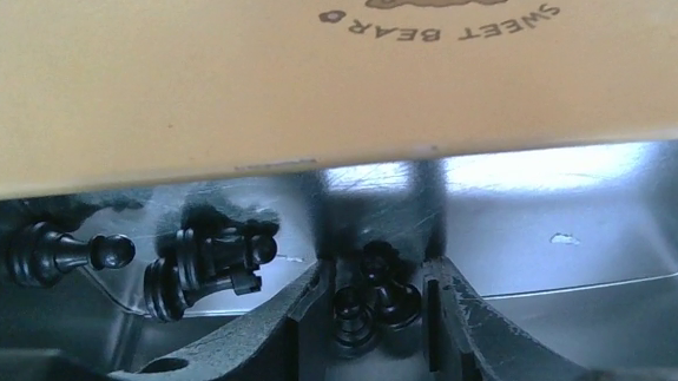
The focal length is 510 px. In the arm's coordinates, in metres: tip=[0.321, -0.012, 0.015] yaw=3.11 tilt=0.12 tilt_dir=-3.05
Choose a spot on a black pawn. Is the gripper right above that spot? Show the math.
Black pawn: at (48, 254)
Going straight down, the gripper lands at: (385, 267)
Gap right in the image ≈ -0.078 m
Gap up in the image ≈ 0.029 m
Image right, in the arm's axes = (cos(yaw), sin(yaw)) = (cos(3.11), sin(3.11)) = (-1.000, 0.032)
Image up, in the arm's axes = (-sin(yaw), cos(yaw)) = (-0.032, -1.000)
Move = gap right * image right + gap up * image up = -0.078 * (-1.000, 0.032) + 0.029 * (-0.032, -1.000) = (0.077, -0.031) m
Target = tip + move = (0.321, -0.012) + (0.077, -0.031) = (0.398, -0.043) m
Length of the move = sqrt(0.077^2 + (-0.031)^2) = 0.083 m
Lined up (within 0.02 m)? 0.083 >= 0.02, so no
